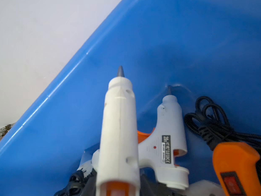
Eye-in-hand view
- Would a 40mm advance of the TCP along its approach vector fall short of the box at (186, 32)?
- yes
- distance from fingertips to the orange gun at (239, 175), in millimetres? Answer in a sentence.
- From the end effector fingertips to the orange gun at (239, 175) it is 92mm.
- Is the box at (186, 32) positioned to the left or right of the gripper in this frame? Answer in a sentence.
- The box at (186, 32) lies to the gripper's right.
